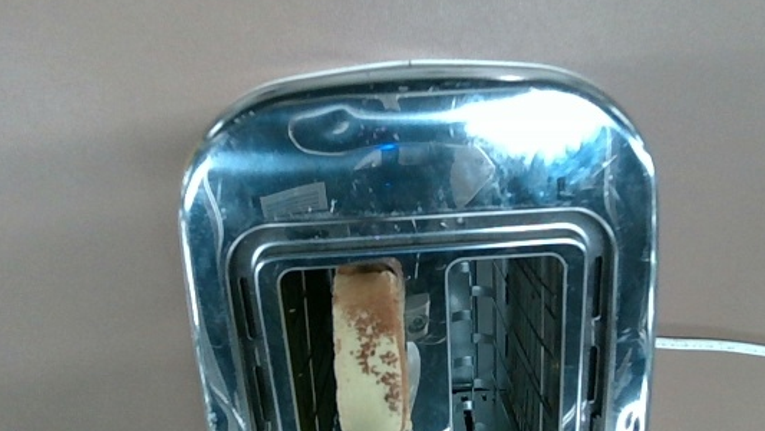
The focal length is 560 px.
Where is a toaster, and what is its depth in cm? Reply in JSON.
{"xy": [491, 177], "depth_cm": 16.0}
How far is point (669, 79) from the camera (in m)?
0.33
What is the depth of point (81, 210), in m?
0.34
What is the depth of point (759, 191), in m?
0.35
